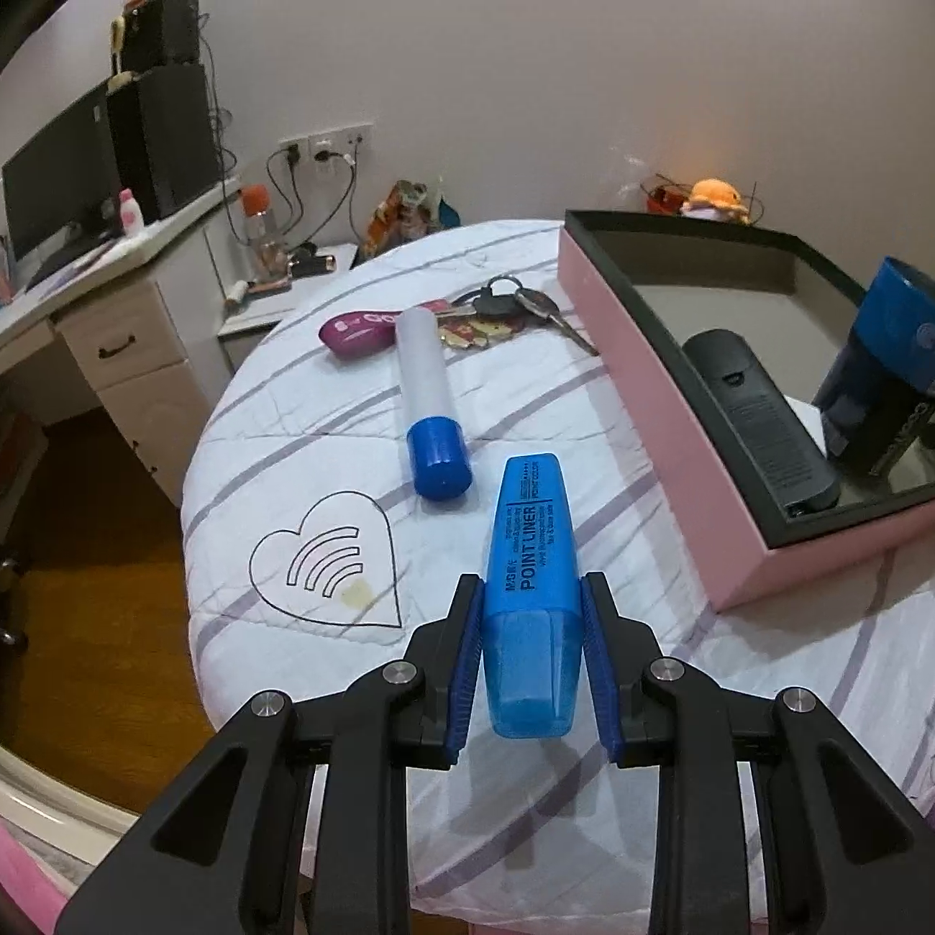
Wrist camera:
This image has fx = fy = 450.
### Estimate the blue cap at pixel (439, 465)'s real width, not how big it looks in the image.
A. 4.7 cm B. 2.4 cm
B. 2.4 cm

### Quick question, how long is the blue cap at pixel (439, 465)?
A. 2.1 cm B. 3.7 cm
B. 3.7 cm

